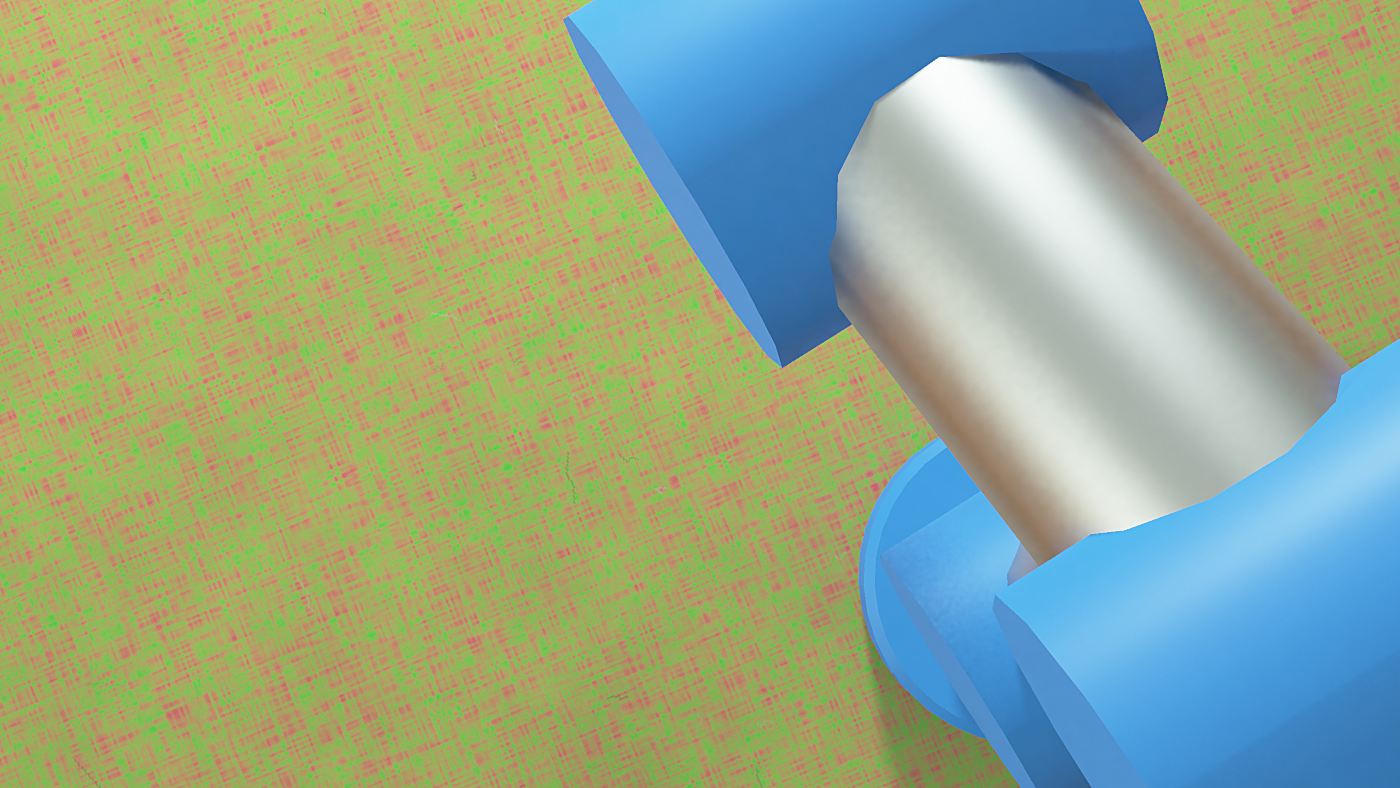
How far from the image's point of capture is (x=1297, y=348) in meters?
0.41

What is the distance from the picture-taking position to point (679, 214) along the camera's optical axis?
1.670 ft

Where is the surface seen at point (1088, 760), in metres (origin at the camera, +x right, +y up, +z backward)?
(0.081, -0.076, -0.423)

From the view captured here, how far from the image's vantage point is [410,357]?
0.84m

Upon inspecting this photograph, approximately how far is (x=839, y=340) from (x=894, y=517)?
8.3 cm

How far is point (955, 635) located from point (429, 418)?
0.989ft

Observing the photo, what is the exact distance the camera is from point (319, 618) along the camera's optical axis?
2.732 feet

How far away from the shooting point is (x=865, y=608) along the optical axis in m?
0.81

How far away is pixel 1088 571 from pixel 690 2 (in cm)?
15.7

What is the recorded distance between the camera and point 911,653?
2.616 ft

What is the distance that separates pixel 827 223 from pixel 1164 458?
0.10m

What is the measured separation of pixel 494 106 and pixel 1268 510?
0.52 meters

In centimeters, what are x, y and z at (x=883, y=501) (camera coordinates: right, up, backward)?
(7.3, -4.3, -80.4)

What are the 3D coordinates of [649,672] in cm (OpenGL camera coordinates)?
(-2.1, -11.4, -83.2)

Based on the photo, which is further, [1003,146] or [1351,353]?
[1351,353]

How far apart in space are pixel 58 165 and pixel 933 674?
415 millimetres

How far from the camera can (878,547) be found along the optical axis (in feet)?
2.62

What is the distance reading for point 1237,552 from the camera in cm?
37.2

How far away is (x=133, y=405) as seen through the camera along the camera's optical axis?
83.7 cm

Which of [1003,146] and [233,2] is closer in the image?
[1003,146]
